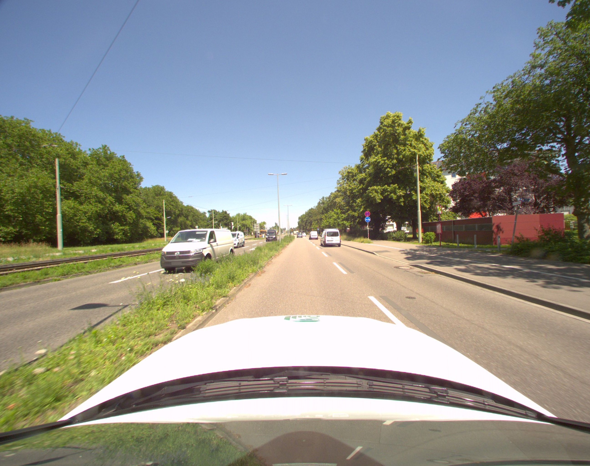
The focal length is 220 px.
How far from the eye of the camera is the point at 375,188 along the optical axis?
27413 mm

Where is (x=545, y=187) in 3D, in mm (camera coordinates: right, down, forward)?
(12489, -2211, 11168)

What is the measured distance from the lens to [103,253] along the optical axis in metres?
20.8

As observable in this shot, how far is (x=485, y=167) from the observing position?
533 inches

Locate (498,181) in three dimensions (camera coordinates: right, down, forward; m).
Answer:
(25.17, -6.29, 27.82)

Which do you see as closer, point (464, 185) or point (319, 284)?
point (319, 284)

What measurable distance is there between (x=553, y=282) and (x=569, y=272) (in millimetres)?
1948

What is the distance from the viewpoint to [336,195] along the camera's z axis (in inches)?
2163

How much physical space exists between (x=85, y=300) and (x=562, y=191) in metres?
19.4

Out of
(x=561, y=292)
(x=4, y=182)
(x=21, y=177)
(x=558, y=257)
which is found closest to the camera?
(x=561, y=292)

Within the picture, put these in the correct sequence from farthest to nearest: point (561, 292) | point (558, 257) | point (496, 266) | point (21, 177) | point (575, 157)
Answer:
1. point (21, 177)
2. point (575, 157)
3. point (558, 257)
4. point (496, 266)
5. point (561, 292)

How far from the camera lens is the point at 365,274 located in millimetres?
7772

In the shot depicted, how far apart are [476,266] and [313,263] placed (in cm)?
636

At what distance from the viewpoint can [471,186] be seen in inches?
1331

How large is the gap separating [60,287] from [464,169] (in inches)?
826

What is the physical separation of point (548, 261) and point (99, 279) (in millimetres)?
17339

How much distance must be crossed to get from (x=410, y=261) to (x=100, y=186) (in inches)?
2330

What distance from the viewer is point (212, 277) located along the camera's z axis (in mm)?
6034

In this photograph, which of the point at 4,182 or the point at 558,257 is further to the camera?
the point at 4,182

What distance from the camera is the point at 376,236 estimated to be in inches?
1344

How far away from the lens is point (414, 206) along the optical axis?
29.5 metres

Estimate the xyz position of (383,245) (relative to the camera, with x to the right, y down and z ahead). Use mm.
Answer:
(7794, 1237, 20397)

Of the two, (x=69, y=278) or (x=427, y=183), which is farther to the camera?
(x=427, y=183)
